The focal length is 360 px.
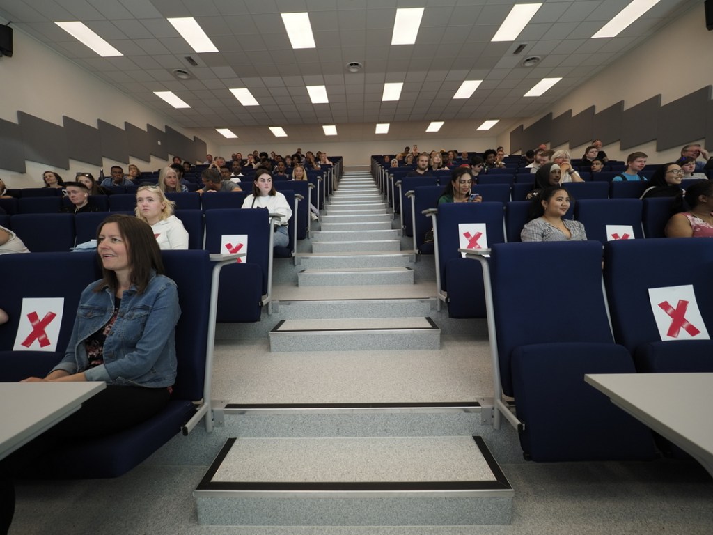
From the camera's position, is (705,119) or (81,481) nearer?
(81,481)

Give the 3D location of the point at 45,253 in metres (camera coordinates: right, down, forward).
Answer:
(-1.15, -0.05, 1.32)

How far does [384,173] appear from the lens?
5.50 meters

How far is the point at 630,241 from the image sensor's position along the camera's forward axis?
1.31m

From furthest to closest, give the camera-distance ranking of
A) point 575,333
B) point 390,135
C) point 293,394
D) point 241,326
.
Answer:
point 390,135
point 241,326
point 293,394
point 575,333

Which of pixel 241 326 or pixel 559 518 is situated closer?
pixel 559 518

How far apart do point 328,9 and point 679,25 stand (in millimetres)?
5321

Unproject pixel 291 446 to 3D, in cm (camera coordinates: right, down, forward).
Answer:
(-24, 66, 133)

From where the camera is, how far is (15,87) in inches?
213

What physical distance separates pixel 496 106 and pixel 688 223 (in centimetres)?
917

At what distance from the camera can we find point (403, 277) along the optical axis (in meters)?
2.69

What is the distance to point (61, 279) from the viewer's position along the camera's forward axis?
1.32 meters

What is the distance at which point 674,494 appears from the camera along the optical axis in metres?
1.13

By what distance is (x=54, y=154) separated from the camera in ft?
19.8

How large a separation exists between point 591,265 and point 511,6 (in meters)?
5.60

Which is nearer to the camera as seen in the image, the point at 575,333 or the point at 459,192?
the point at 575,333

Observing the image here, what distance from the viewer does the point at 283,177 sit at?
5.00 metres

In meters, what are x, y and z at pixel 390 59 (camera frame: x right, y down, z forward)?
(0.65, -4.02, 6.90)

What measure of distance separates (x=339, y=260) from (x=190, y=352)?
1827mm

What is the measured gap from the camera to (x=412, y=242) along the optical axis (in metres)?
3.38

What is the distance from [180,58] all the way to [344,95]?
12.2 ft

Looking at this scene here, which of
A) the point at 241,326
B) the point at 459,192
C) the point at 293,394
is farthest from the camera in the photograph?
the point at 459,192

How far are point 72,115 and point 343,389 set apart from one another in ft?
26.2
